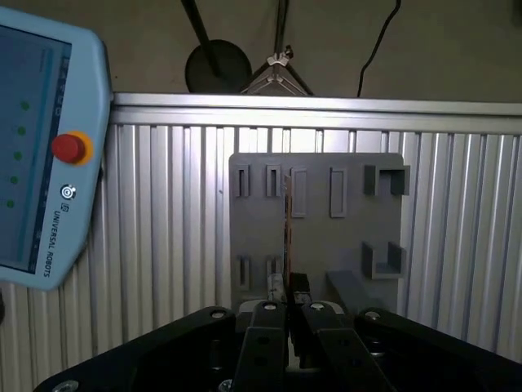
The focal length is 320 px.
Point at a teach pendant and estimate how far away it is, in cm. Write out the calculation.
Position in the image: (41, 147)
Edge pixels: (56, 21), (56, 287)
Apparent size = 287 - 21 = 266 px
True size ~ 29.1 cm
Depth = focal length * true size / apparent size = 320 * 29.1 / 266 = 35.0 cm
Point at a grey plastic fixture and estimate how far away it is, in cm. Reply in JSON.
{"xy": [318, 246], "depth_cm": 39.1}
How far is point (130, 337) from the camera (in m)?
0.408
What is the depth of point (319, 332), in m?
0.096
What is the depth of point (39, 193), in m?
0.358
